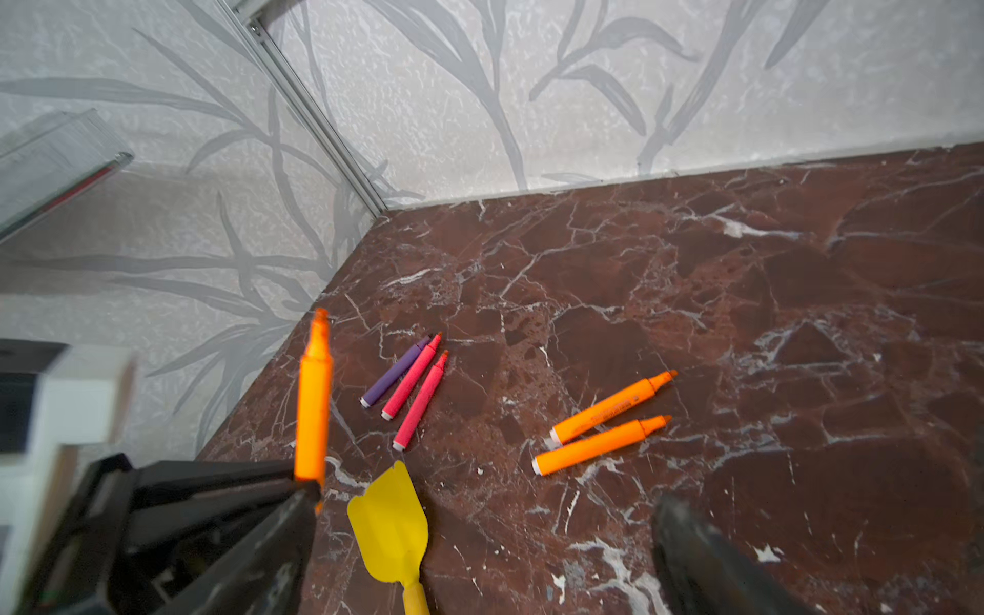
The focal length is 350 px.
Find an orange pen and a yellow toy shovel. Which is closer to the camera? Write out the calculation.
Orange pen: pixel (627, 434), depth ≈ 29.2 cm
Yellow toy shovel: pixel (387, 517), depth ≈ 33.6 cm
Comparison: 29.2 < 33.6
Answer: orange pen
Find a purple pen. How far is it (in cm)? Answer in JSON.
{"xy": [397, 370], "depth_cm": 45.6}
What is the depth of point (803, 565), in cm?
21.5
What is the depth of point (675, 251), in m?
0.40
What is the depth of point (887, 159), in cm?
35.2
